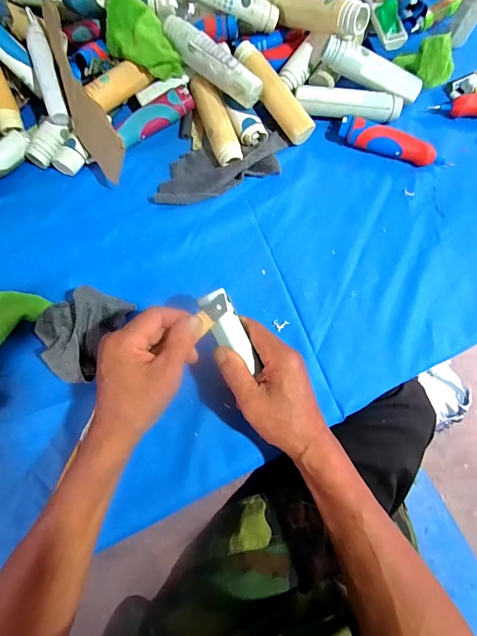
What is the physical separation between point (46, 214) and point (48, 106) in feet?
0.416

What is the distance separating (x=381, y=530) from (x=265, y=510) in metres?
0.128

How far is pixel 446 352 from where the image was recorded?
14.72 inches

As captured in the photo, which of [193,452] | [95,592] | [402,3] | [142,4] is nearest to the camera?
[193,452]

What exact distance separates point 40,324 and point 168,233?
18.1 cm

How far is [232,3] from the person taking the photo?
1.371ft

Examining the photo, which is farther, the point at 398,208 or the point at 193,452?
the point at 398,208

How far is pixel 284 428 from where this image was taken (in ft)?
0.947

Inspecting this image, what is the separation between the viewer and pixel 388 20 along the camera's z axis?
17.48 inches

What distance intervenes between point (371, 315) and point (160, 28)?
43.7cm

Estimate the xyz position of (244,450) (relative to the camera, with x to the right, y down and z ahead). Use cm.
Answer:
(0.6, 13.9, 34.7)

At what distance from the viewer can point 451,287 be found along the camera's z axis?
0.395 meters

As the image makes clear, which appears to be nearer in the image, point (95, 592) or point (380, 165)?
point (380, 165)

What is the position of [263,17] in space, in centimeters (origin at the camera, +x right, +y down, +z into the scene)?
(3.2, -39.5, 43.4)

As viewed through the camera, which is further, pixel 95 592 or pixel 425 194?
pixel 95 592

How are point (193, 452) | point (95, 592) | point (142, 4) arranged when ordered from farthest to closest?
point (95, 592) > point (142, 4) > point (193, 452)

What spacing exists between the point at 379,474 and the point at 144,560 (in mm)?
763

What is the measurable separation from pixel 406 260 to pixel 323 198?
5.10 inches

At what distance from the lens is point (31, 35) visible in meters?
0.408

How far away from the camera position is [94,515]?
27.6 cm

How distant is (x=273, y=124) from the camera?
442 millimetres

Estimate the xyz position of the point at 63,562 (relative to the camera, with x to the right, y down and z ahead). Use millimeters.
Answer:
(-137, 192, 259)

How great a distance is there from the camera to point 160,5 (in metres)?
0.414
